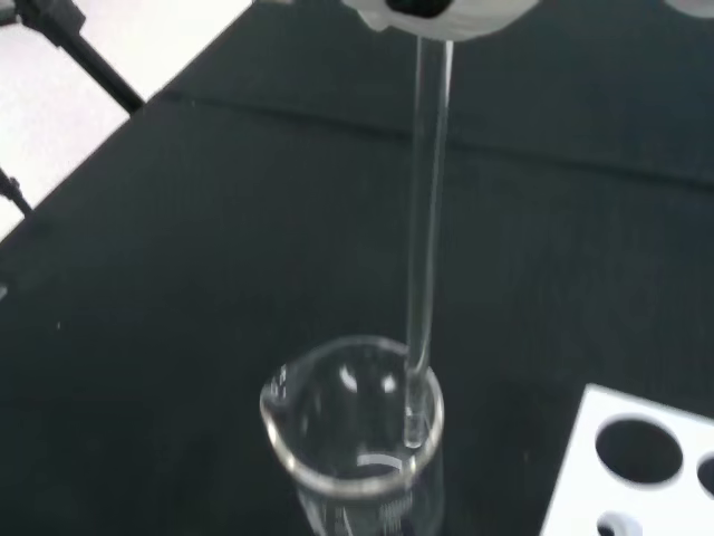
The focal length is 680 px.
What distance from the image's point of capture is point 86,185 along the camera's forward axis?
528mm

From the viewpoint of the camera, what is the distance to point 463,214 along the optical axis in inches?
18.15

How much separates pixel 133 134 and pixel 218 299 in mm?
211

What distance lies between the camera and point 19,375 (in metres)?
0.411

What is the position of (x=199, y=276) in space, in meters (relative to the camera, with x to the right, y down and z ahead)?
(-0.106, 0.005, 0.451)

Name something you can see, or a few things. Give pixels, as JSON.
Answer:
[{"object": "beaker", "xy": [356, 431]}]

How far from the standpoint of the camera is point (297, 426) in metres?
0.280

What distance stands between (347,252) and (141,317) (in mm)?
137

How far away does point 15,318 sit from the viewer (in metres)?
0.444

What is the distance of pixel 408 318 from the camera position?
40.0 centimetres

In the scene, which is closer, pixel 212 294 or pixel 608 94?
pixel 212 294

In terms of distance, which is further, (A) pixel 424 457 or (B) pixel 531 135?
(B) pixel 531 135

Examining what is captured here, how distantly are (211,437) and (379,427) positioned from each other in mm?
110

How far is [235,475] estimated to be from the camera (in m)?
0.352

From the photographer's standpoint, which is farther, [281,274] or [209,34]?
[209,34]

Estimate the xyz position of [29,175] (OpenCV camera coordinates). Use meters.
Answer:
(-0.812, -0.229, 1.691)

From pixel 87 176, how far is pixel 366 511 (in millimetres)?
387

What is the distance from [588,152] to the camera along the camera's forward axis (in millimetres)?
490
